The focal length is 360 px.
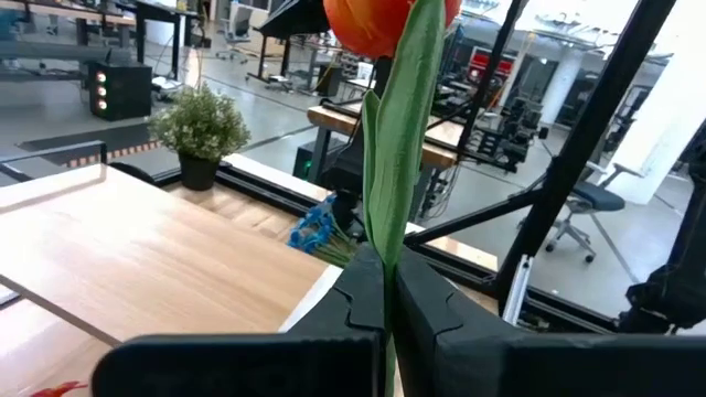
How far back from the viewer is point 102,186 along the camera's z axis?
439 mm

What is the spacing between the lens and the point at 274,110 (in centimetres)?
458.4

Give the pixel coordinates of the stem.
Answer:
(394, 165)

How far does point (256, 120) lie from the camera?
159.72 inches

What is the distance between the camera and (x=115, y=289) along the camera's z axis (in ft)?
1.000

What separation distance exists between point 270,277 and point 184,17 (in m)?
4.547

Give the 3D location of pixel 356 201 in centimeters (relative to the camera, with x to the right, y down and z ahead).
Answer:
(0.3, 0.0, 75.2)

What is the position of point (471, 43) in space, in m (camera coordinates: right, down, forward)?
(1.220, -1.656, 3.734)

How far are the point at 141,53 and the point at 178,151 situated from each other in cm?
364.3

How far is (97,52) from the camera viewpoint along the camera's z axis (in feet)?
10.494

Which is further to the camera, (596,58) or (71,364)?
(596,58)

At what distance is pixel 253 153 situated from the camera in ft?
10.517

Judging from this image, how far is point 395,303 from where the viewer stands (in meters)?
0.088

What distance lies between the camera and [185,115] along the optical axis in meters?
0.683

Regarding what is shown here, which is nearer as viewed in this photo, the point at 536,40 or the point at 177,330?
the point at 177,330

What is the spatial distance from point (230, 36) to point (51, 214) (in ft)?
18.480

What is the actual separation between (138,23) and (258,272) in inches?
162.92

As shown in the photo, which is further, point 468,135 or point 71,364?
point 468,135
